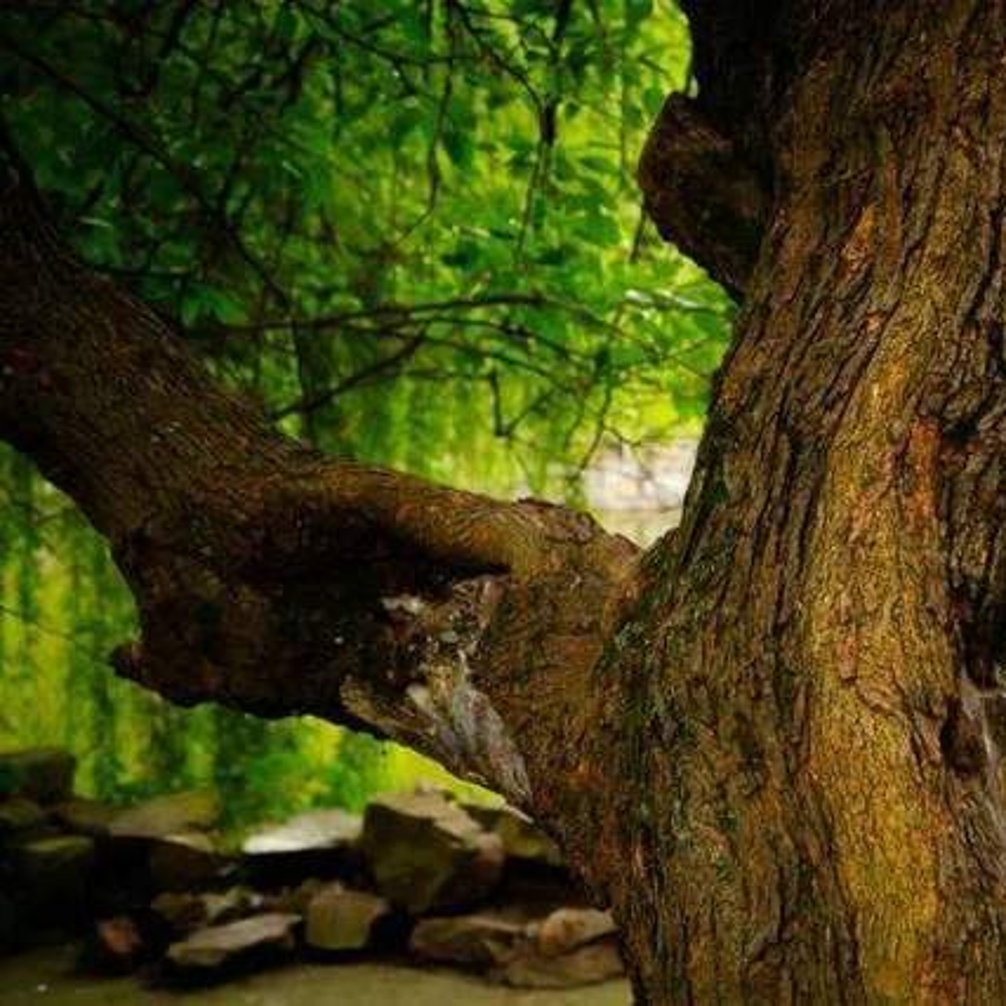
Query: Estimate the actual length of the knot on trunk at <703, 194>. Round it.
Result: around 18cm
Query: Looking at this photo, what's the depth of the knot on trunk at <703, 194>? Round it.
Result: around 173cm
